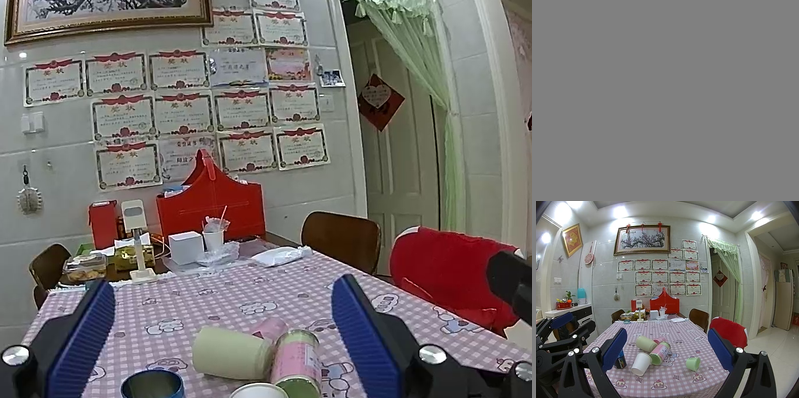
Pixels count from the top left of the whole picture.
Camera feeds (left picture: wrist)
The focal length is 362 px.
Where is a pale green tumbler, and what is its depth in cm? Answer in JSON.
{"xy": [231, 352], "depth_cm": 48.7}
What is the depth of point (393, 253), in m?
0.97
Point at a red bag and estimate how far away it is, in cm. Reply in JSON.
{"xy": [212, 207], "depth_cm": 140.6}
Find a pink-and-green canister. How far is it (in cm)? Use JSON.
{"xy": [297, 372], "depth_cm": 40.0}
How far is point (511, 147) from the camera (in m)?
1.71
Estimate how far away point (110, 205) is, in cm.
137.2
